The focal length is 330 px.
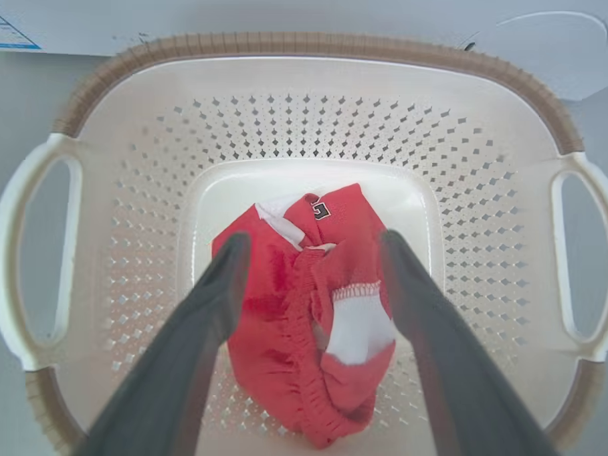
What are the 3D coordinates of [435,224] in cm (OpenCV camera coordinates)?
(12.9, -0.3, 31.7)

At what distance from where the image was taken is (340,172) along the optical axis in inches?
12.90

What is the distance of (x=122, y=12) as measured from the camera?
24.9cm

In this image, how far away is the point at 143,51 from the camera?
18.5cm

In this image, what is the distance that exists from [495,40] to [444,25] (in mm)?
47

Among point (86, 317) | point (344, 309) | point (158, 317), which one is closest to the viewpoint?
point (344, 309)

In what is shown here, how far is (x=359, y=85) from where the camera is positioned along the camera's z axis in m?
0.215

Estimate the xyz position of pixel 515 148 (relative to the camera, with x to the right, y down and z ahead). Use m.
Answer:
(0.142, -0.054, 0.211)

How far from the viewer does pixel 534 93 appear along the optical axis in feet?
0.600

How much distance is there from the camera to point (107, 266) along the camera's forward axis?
0.733 ft

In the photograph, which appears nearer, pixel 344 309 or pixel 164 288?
pixel 344 309

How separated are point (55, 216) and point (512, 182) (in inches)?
15.79

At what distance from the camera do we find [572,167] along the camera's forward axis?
0.586 ft

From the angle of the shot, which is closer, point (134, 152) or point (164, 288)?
point (134, 152)

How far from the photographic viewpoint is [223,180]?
1.078 ft

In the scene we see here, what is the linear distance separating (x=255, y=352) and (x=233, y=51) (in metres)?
0.188

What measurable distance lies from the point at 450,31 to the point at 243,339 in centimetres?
27.0
